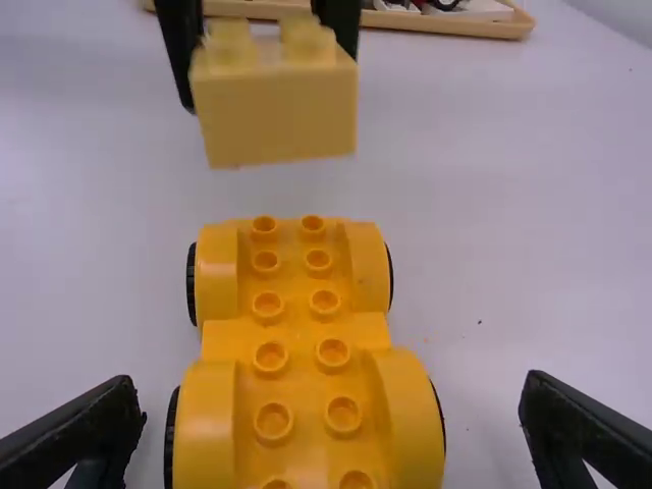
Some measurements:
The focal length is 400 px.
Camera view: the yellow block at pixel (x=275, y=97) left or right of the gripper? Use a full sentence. The side of the gripper that the yellow block at pixel (x=275, y=97) is on is the left.
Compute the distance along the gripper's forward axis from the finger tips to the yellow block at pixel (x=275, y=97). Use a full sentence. Only counting the approach direction, the yellow block at pixel (x=275, y=97) is forward of the fingertip plane by 11 millimeters.
